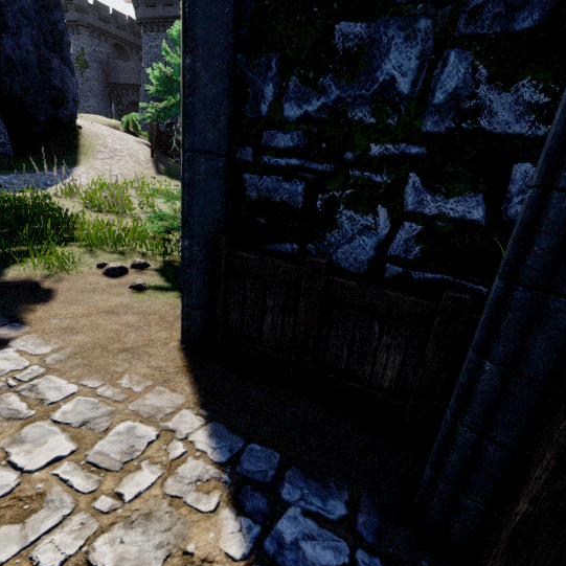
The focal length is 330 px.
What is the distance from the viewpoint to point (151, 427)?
2305mm

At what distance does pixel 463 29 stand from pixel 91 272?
4991 mm

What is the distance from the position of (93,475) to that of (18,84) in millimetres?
22217

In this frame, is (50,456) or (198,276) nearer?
(50,456)

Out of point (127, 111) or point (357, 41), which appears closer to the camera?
point (357, 41)

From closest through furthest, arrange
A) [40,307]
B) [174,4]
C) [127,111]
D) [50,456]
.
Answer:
[50,456]
[40,307]
[174,4]
[127,111]

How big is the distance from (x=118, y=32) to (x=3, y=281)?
59188 mm

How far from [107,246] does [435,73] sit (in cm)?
592

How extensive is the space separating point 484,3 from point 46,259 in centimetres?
532

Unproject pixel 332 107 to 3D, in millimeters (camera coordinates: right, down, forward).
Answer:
(346, -1202, 2362)

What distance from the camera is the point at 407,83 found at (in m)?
2.11

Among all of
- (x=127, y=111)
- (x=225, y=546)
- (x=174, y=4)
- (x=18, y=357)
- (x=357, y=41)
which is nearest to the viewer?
(x=225, y=546)

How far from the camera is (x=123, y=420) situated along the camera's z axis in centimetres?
235

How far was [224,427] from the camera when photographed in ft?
7.76

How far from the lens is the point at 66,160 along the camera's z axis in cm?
1815

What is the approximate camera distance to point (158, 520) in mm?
1708

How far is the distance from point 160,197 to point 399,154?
14.9 ft

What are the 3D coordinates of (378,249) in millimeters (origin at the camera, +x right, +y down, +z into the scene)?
(700, -238, 2425)

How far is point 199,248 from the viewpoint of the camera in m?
2.97

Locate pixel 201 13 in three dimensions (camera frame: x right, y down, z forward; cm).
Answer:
(-55, -184, 243)

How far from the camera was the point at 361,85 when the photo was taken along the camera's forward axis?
224 centimetres

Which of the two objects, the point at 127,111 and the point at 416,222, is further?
the point at 127,111

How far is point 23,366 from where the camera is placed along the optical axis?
2795 millimetres
